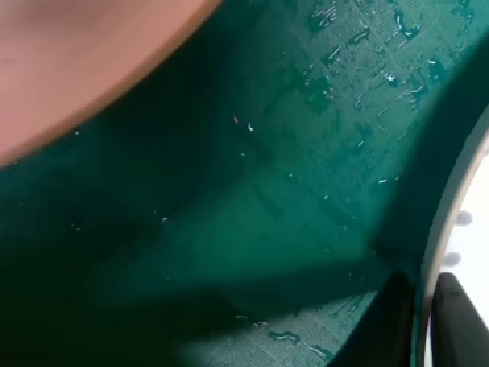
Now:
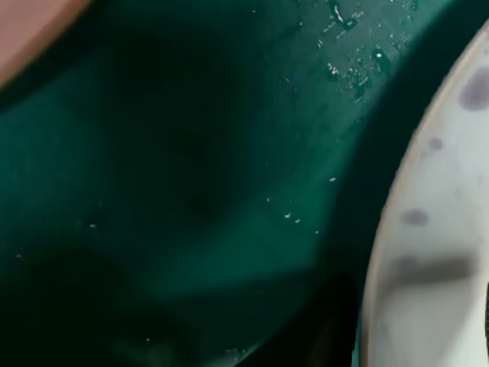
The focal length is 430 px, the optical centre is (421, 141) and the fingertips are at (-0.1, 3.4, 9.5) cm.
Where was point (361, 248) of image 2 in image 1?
[412, 248]
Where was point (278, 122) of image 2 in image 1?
[341, 125]
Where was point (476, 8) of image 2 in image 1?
out of view
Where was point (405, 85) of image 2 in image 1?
[458, 93]
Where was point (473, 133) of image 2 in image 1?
out of view
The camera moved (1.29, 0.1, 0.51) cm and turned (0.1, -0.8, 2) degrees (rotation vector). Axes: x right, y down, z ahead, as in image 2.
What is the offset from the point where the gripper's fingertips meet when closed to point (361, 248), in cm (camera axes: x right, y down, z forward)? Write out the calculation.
In image 1: (412, 248)
Lens distortion: small
Without the rotation = (412, 248) rotated by (-0.1, 0.8, -2) degrees = (422, 249)
Parallax in x = 422 − 361 = 61 px
Pixels from centre = 422 − 421 = 1 px
Depth = (focal length × move right − pixels from centre × move ahead) ÷ parallax = (430 × 1.29 − 1 × 0.51) ÷ 61 = (554.7 − 0.51) ÷ 61 = 554.19 ÷ 61 = 9.1 cm
Right of the camera = (x − centre x) × depth ÷ focal length = (361 − 421) × 9.1 ÷ 430 = -1.3 cm
Down from the camera = (y − centre y) × depth ÷ focal length = (248 − 141) × 9.1 ÷ 430 = 2.3 cm
Offset = (right, down, depth) − fingertips = (-1.3, 2.3, 9.1) − (-0.1, 3.4, 9.5) = (-1.2, -1.1, -0.4) cm
Is that point where the fingertips would close? maybe
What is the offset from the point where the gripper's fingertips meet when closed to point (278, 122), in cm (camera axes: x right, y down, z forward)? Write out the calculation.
In image 1: (341, 125)
Lens distortion: small
Without the rotation = (341, 125) rotated by (-0.1, 0.8, -2) degrees = (347, 128)
Parallax in x = 347 − 278 = 69 px
Pixels from centre = 347 − 421 = -74 px
Depth = (focal length × move right − pixels from centre × move ahead) ÷ parallax = (430 × 1.29 − (-74) × 0.51) ÷ 69 = (554.7 − (-37.74)) ÷ 69 = 592.44 ÷ 69 = 8.6 cm
Right of the camera = (x − centre x) × depth ÷ focal length = (278 − 421) × 8.6 ÷ 430 = -2.9 cm
Down from the camera = (y − centre y) × depth ÷ focal length = (122 − 141) × 8.6 ÷ 430 = -0.4 cm
Offset = (right, down, depth) − fingertips = (-2.9, -0.4, 8.6) − (-0.1, 3.4, 9.5) = (-2.8, -3.8, -0.9) cm
Is that point where the fingertips would close? no
